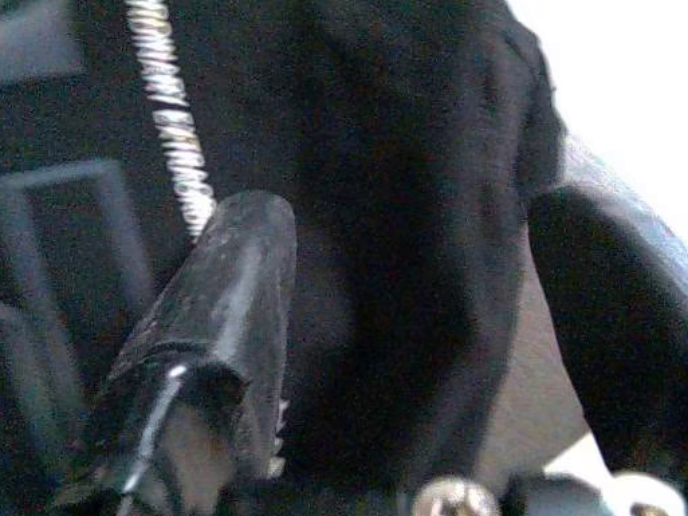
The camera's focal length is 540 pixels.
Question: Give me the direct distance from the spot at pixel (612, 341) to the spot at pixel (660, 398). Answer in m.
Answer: Roughly 0.010 m

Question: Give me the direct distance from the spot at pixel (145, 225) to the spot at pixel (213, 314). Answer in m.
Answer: Roughly 0.071 m

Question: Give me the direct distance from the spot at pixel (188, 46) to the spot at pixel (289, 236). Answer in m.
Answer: Roughly 0.062 m

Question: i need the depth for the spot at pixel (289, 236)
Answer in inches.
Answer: Roughly 3.4 in

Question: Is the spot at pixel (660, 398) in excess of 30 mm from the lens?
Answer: Yes

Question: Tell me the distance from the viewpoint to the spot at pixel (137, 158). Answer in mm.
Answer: Roughly 123 mm

